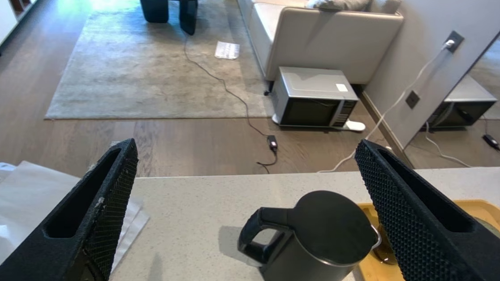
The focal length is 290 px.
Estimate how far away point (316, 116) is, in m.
1.867
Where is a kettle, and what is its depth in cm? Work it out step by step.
Pixel: (316, 247)
Endpoints: (273, 207), (344, 278)
Size in pixels = sqrt((344 - 273)**2 + (278 - 207)**2) = 100 px
Actual size ~ 14.3 cm
Distance from the camera = focal length * actual size / size in pixels = 290 * 14.3 / 100 = 41.5 cm
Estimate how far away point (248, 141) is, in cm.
186.5
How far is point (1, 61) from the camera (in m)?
2.204
